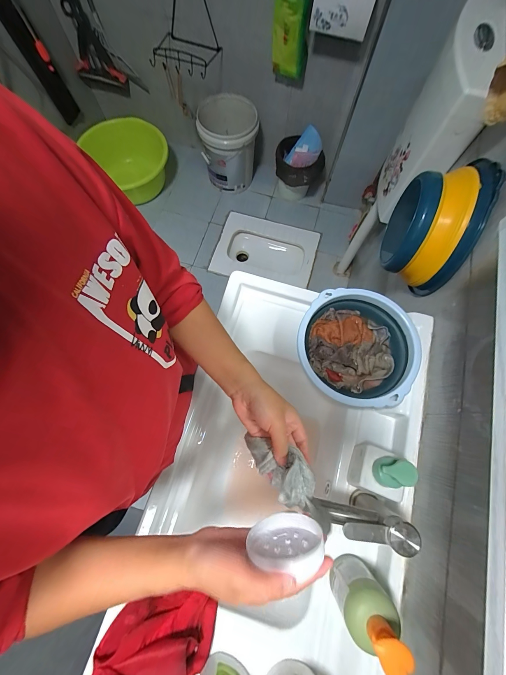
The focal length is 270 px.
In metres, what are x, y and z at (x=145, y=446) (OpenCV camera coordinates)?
(-0.132, 0.134, 0.335)

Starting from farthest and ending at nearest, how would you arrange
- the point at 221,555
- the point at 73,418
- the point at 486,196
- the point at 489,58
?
the point at 489,58 > the point at 486,196 > the point at 221,555 > the point at 73,418

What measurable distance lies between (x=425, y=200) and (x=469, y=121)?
23.4 centimetres

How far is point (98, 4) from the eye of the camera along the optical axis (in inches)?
47.56

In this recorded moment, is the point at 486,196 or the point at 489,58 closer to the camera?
the point at 486,196

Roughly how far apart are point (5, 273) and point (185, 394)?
0.34 metres

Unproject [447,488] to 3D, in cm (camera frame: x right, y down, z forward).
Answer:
(30.0, 23.3, 42.0)

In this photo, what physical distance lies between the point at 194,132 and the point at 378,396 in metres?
1.61

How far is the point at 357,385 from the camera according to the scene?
0.55m

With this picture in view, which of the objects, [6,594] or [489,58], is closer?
[6,594]

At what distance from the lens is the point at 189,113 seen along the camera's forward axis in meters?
1.36

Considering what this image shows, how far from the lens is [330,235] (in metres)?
1.72

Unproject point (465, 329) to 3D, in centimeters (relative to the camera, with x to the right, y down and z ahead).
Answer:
(39.2, -1.4, 50.2)

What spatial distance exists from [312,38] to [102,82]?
44.35 inches

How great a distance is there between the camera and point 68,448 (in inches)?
8.82

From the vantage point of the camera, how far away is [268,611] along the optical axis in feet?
1.62

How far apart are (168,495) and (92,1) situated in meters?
1.99

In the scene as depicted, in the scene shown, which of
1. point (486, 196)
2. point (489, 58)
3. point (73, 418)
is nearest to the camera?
point (73, 418)

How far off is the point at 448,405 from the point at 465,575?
23.2cm

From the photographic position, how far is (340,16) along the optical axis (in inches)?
38.75

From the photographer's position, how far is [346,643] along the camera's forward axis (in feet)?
1.47

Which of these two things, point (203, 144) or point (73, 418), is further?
point (203, 144)

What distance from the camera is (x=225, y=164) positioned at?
4.824 feet
